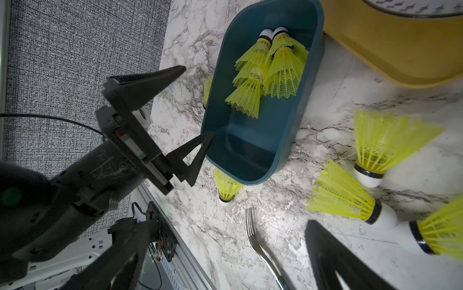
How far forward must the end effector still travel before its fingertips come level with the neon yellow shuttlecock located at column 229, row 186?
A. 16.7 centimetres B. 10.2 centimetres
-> A.
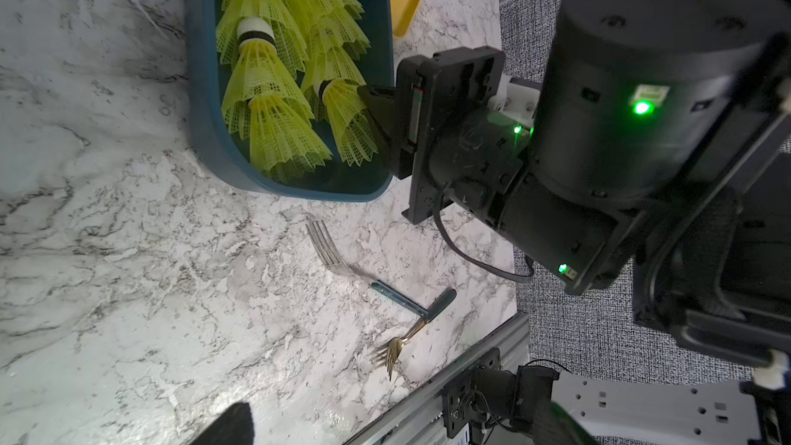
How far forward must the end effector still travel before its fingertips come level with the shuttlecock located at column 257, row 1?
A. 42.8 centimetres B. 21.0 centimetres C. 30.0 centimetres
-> B.
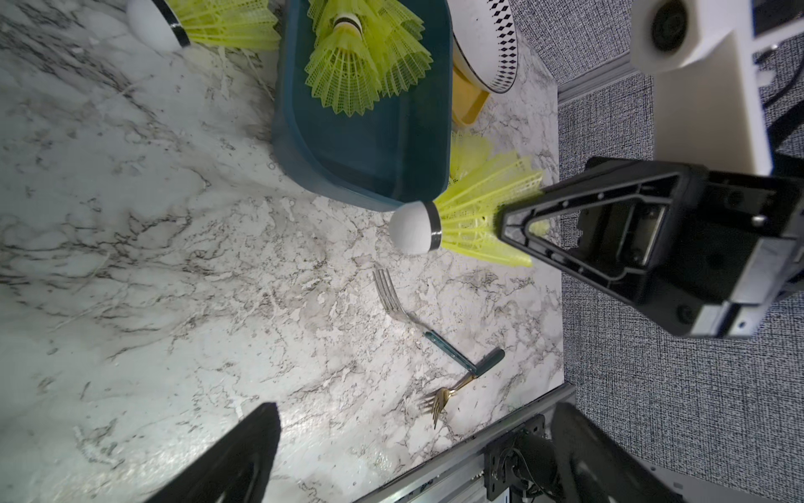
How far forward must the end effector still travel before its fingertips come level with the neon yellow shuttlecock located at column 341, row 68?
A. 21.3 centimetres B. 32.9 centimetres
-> A.
